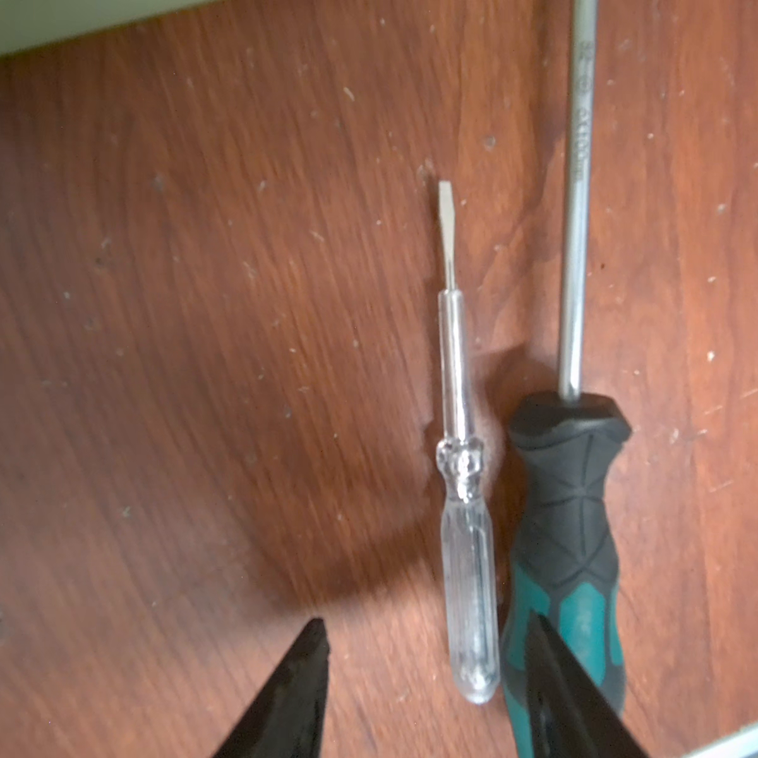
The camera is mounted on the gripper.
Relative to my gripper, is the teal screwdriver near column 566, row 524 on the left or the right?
right
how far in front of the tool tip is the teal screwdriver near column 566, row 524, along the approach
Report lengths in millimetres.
18
